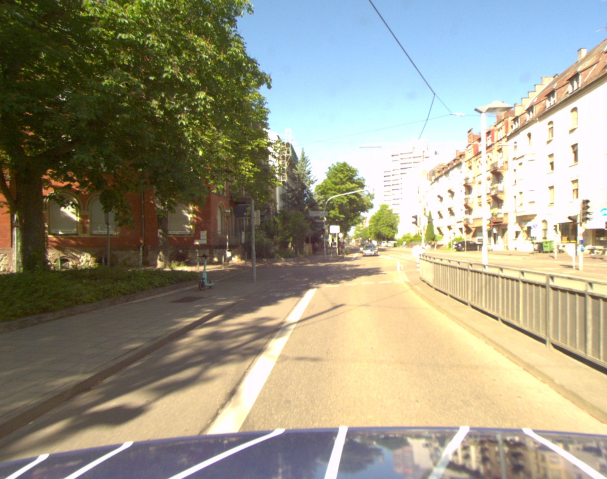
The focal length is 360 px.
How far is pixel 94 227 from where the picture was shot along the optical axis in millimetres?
24341

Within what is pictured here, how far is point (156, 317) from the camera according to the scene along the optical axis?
8.42 metres

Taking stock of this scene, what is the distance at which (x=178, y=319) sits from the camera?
8.16 metres

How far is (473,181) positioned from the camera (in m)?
57.3

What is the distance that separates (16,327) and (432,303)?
820 centimetres

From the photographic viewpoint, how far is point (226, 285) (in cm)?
1550

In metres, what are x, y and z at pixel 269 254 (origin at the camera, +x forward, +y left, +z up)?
(29.10, 2.47, -1.23)

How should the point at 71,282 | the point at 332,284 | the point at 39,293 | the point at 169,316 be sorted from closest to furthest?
1. the point at 39,293
2. the point at 169,316
3. the point at 71,282
4. the point at 332,284

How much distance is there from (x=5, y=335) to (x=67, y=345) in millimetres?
1112

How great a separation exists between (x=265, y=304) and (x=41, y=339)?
5231 mm

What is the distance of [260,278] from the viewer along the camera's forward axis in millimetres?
17644

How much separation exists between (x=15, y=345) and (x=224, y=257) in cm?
1617

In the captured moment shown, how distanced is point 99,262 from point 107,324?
18867 millimetres

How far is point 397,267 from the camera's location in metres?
20.9

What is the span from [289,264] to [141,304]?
16410mm

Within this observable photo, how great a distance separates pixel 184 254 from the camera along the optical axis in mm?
26208

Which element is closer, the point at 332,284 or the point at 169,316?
the point at 169,316

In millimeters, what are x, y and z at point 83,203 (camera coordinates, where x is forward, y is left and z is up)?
(23844, 13254, 2197)

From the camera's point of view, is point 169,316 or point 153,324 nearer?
point 153,324

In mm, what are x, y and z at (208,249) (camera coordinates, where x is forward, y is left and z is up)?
(26885, 6668, -726)

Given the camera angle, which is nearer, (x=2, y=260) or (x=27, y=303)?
(x=27, y=303)

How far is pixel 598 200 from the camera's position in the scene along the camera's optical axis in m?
28.4

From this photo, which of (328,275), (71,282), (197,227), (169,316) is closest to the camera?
(169,316)
